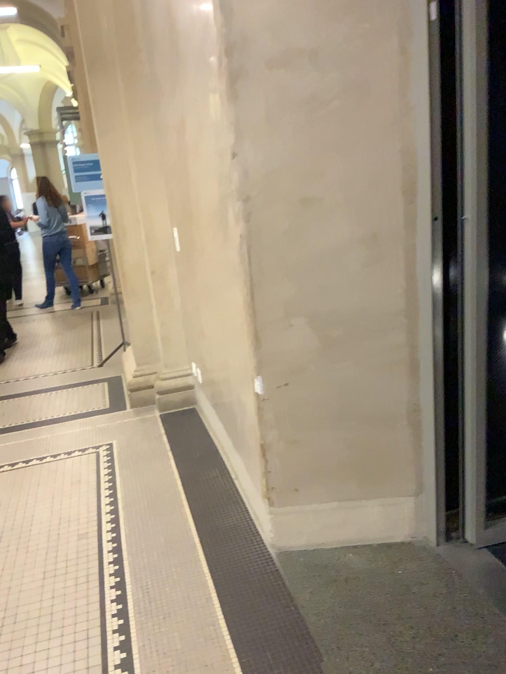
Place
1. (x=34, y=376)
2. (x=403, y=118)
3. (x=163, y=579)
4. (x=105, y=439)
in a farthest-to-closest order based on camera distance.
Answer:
(x=34, y=376)
(x=105, y=439)
(x=163, y=579)
(x=403, y=118)

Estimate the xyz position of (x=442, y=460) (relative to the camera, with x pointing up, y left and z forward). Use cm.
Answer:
(-49, -74, 220)

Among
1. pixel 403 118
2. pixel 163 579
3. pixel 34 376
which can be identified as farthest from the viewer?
pixel 34 376

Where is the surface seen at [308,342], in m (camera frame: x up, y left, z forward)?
(-0.03, -0.20, 2.08)

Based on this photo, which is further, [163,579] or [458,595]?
[163,579]

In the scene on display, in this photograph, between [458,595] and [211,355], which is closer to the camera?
[458,595]

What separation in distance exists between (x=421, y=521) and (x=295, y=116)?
1637 mm

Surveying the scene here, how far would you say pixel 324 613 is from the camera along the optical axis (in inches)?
76.0

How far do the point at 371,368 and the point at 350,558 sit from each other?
0.76m

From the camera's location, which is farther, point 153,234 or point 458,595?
point 153,234

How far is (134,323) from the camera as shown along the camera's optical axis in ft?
13.0

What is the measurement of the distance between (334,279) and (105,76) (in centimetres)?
239

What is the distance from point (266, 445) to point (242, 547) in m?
0.48

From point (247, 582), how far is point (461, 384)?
1089mm

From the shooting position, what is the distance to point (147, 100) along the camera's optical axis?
11.3ft

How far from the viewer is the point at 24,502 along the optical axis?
287cm

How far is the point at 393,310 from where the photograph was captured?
80.7 inches

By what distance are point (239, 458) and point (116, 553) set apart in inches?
26.1

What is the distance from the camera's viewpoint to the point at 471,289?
193 centimetres

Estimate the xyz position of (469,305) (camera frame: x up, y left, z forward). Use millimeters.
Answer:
(103, -748, 1951)

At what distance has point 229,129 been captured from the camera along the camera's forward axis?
189 centimetres

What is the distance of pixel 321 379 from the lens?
2.12 meters

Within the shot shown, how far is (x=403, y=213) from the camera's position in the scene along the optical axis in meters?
1.96
